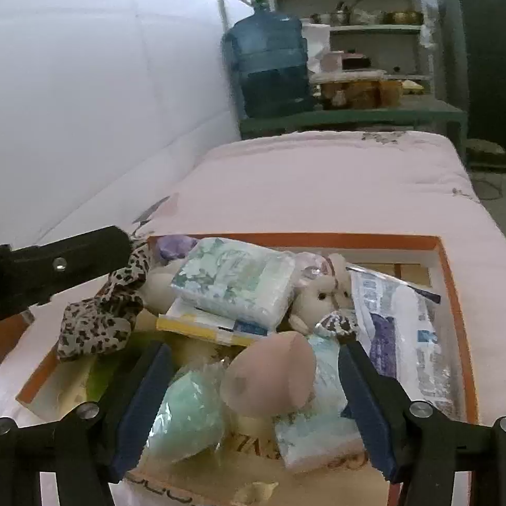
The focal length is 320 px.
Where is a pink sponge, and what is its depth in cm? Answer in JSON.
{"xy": [271, 374], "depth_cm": 13.7}
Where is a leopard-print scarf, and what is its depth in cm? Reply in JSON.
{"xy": [103, 317], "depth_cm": 21.5}
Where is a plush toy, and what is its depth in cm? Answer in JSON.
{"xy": [323, 291], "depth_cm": 20.6}
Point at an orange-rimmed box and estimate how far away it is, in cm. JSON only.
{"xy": [295, 237], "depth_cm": 29.0}
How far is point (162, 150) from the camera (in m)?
0.614
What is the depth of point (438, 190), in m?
0.392
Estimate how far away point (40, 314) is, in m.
0.321
